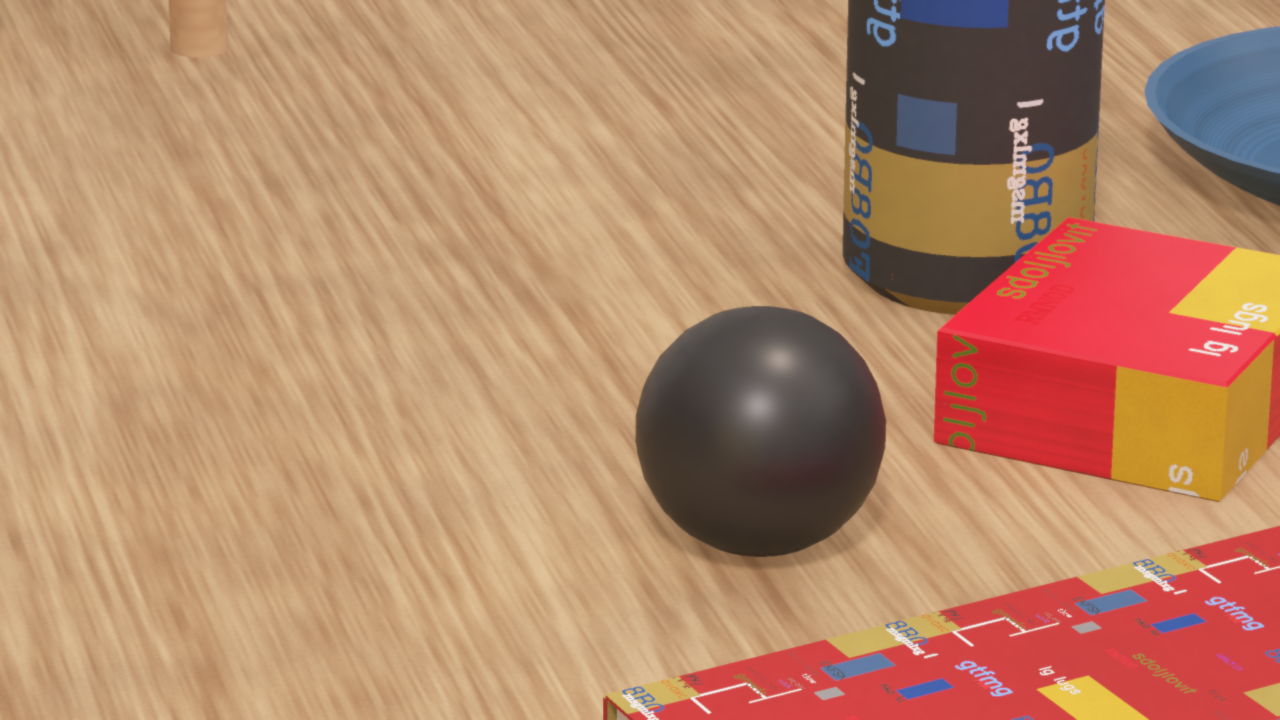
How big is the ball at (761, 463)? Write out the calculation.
Actual size ≈ 5.6 cm
Edges: (761, 306), (761, 556)
Size in pixels = 556 − 306 = 250 px
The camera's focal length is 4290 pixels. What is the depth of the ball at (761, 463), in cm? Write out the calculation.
Distance = focal length × actual size ÷ size in pixels = 4290 × 5.6 ÷ 250 = 96.1 cm
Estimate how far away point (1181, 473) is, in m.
1.004
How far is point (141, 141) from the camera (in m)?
1.223
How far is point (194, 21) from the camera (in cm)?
128.5
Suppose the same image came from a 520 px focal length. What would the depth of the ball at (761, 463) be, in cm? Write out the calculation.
Distance = focal length × actual size ÷ size in pixels = 520 × 5.6 ÷ 250 = 11.6 cm
